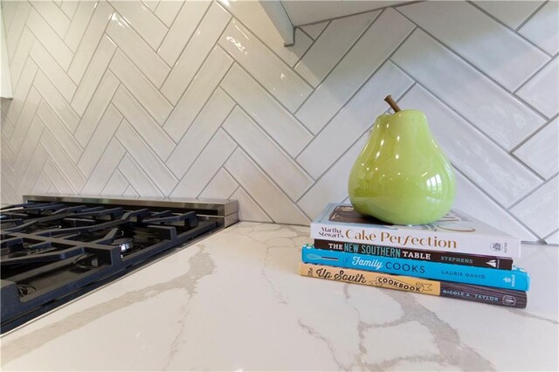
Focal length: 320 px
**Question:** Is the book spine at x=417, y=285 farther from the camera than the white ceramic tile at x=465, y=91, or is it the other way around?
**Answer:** white ceramic tile

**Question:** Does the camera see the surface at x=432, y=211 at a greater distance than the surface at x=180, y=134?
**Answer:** no

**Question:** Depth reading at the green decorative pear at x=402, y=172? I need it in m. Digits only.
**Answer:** 0.365

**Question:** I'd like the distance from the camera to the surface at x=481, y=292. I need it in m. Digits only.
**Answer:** 0.319

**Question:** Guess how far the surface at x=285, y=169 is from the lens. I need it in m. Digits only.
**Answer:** 0.620

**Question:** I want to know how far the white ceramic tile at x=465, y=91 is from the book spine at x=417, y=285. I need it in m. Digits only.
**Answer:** 0.329

